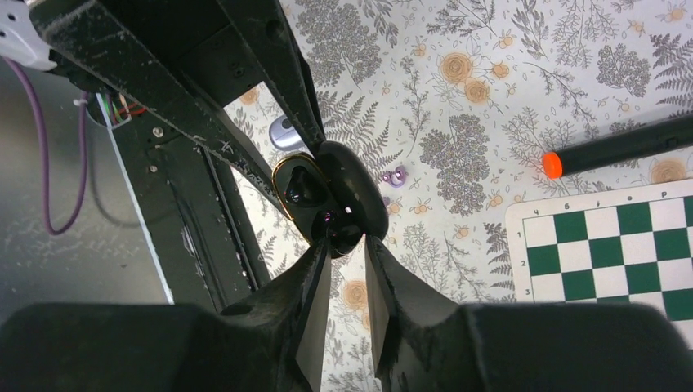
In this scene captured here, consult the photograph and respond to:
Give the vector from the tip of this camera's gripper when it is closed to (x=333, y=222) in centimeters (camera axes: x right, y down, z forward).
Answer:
(-0.7, -0.8, 1.0)

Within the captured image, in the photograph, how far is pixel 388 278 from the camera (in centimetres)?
9.9

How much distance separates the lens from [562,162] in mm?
412

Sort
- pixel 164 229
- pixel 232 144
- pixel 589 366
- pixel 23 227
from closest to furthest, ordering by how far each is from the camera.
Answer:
pixel 589 366, pixel 232 144, pixel 164 229, pixel 23 227

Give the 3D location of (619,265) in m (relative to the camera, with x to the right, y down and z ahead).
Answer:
(0.335, 0.081, 0.435)

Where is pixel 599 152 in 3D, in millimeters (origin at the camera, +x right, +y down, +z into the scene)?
(291, -56, 408)

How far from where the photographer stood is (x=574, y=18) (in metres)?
0.435

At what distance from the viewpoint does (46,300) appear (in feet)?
1.800

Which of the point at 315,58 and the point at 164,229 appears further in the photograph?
the point at 164,229

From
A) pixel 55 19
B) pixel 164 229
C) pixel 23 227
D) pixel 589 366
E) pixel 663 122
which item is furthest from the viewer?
pixel 23 227

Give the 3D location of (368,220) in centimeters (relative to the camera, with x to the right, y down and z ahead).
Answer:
(0.8, 0.9, 15.3)

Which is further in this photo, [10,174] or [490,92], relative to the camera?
[10,174]

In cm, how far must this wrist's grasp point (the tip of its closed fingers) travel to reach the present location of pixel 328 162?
3.6

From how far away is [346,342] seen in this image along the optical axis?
1.594 ft

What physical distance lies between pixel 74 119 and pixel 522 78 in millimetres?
644

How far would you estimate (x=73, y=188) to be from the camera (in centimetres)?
53.6

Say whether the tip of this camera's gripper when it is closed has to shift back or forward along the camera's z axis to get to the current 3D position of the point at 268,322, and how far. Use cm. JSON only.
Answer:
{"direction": "back", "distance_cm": 8.9}

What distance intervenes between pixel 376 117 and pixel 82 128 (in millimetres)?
441

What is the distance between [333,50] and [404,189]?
21.2cm

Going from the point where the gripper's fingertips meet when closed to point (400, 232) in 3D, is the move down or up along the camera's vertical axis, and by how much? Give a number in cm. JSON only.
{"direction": "down", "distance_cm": 2.5}

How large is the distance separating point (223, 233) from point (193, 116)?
0.388 m

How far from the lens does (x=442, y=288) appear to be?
46.6cm

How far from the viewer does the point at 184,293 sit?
0.513 meters

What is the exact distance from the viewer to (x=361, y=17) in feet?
1.547

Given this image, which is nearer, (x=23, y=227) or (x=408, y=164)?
(x=408, y=164)

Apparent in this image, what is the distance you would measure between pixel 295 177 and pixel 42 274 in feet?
2.024

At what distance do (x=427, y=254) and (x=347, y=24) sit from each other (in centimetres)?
32.6
